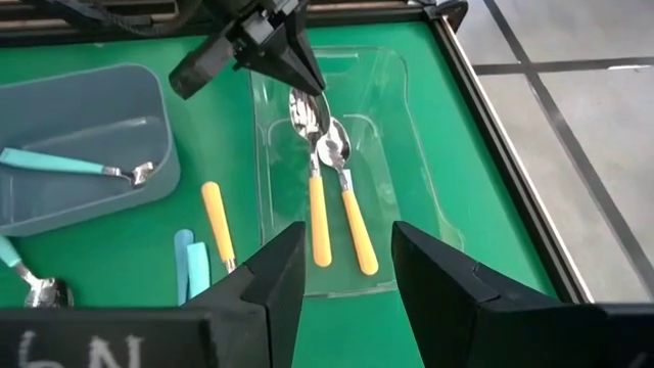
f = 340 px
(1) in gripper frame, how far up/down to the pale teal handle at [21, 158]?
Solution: 48 millimetres down
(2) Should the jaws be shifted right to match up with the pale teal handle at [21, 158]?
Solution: No
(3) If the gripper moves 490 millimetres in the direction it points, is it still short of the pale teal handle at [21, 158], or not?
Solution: No
